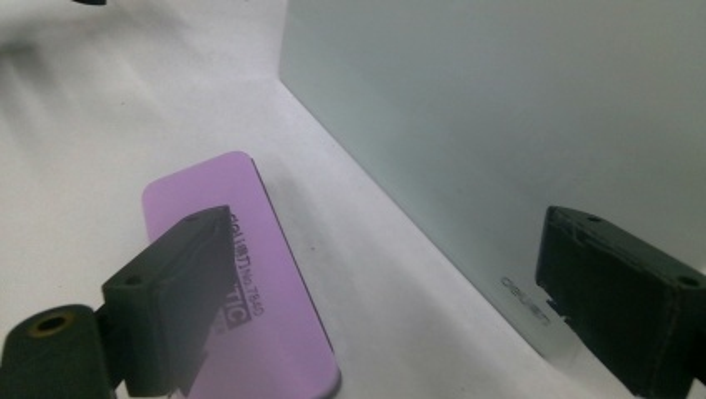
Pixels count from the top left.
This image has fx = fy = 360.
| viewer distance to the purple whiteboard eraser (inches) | 4.7 |
